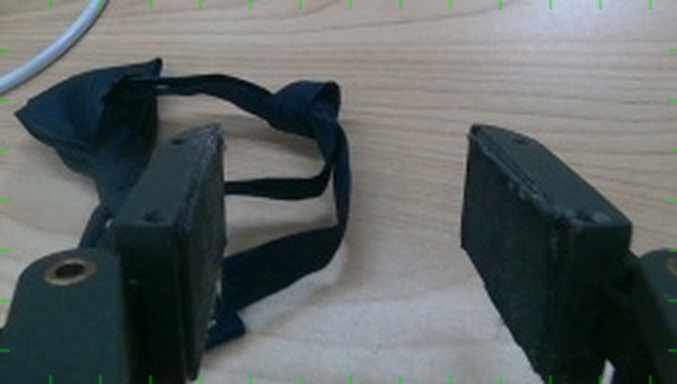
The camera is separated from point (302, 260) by 163 millimeters.
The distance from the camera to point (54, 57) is 227 millimeters.
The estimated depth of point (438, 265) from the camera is 164 millimeters.
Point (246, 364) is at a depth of 159 millimeters.
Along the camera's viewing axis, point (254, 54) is 213 millimeters out.
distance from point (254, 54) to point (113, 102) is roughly 58 millimeters
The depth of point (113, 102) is 180 millimeters.
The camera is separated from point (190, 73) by 214 millimeters.
